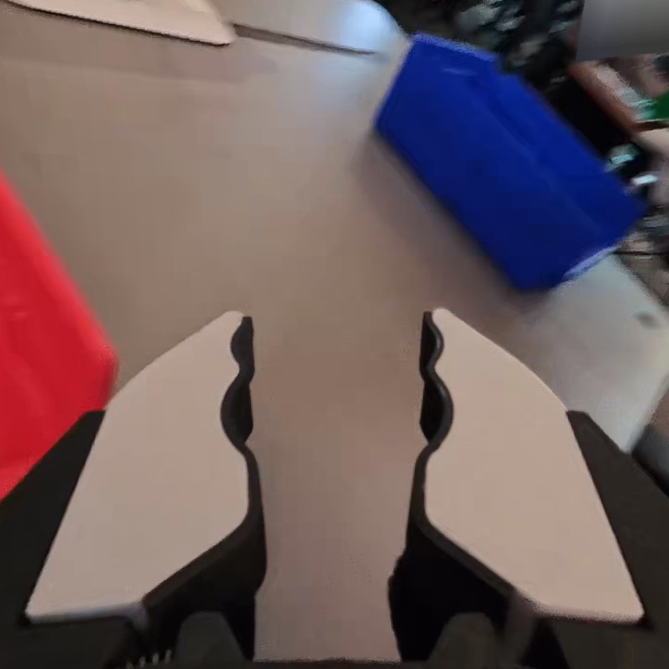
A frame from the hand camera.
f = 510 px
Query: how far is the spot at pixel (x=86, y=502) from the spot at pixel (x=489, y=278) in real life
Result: 50.3 cm.
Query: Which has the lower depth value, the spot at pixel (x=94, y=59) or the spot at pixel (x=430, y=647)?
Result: The spot at pixel (x=430, y=647).
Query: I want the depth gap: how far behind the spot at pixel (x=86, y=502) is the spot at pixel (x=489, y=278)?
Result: 45.4 cm.
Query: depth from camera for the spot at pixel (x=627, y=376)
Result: 55.7 cm.
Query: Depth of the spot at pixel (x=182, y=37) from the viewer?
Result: 49.4 cm.
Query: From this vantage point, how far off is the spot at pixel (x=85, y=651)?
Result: 5.6 cm.
